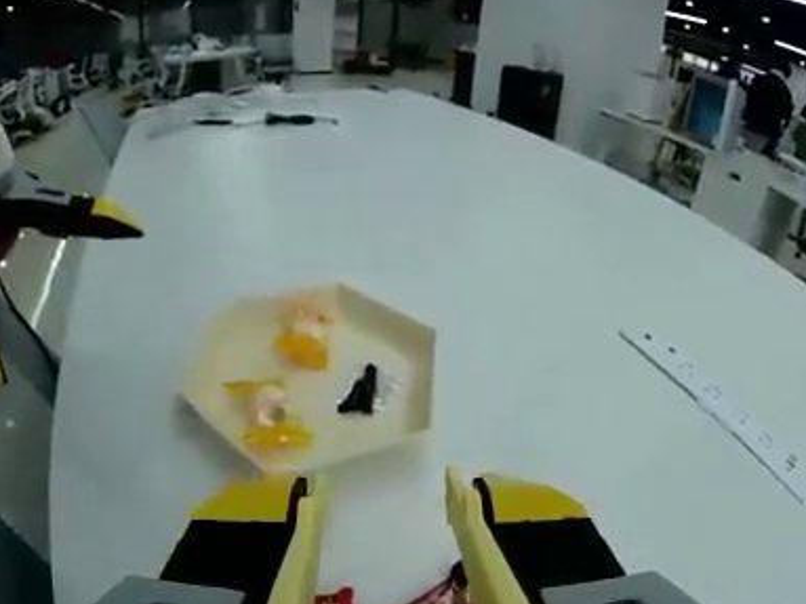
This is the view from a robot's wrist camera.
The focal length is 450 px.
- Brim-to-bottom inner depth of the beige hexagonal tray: 2.5 cm
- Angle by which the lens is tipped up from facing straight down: 55°
